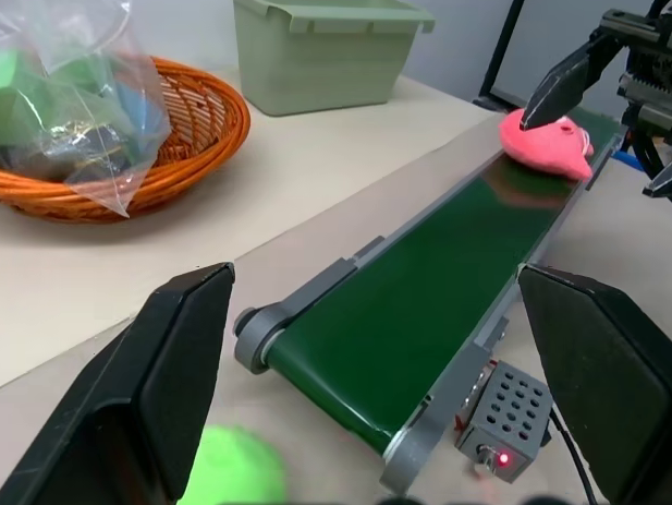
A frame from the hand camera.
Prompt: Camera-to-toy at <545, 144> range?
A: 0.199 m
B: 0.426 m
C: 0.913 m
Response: B: 0.426 m

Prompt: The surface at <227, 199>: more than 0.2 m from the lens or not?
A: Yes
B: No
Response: A: Yes

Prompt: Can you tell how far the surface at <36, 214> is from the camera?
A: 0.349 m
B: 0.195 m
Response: A: 0.349 m

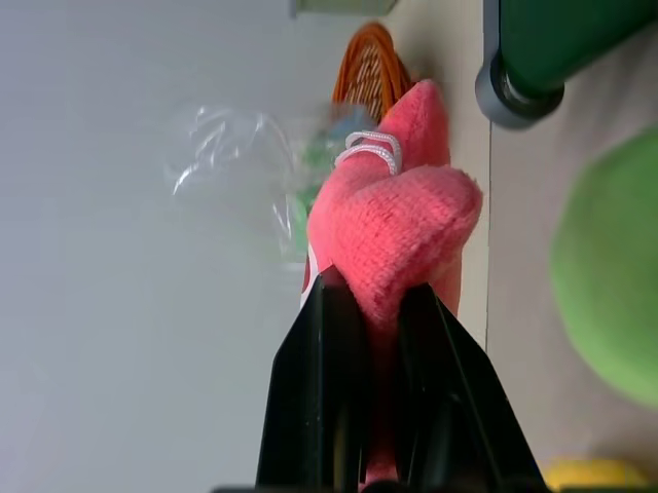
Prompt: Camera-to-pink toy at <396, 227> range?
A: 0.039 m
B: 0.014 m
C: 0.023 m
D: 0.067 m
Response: D: 0.067 m

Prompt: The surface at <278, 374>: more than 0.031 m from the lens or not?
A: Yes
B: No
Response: A: Yes

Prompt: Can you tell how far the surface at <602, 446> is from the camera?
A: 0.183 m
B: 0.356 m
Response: A: 0.183 m

